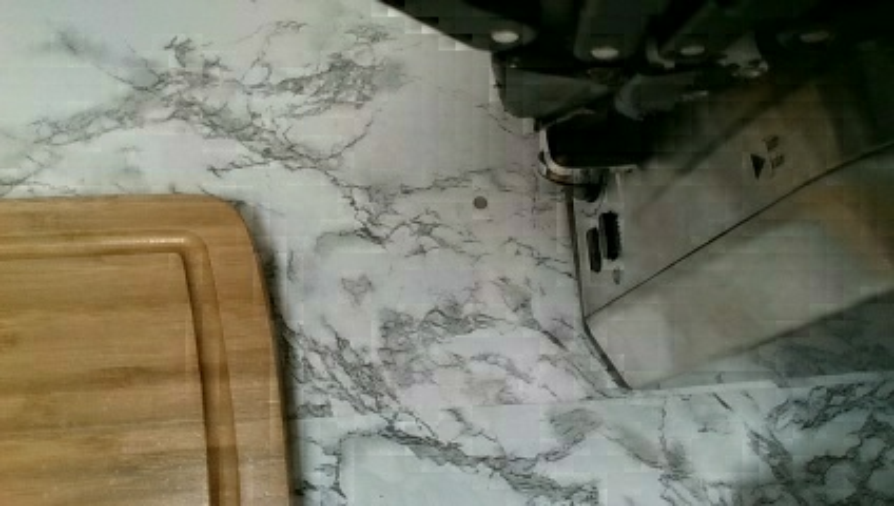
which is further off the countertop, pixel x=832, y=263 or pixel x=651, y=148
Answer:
pixel x=832, y=263
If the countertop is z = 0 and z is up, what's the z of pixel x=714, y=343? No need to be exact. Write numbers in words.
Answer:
nine centimetres
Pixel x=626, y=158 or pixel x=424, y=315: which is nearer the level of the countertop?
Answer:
pixel x=424, y=315
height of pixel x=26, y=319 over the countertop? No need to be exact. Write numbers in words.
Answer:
two centimetres
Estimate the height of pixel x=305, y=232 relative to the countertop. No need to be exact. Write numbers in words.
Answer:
zero centimetres
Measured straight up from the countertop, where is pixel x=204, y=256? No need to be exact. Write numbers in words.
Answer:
two centimetres
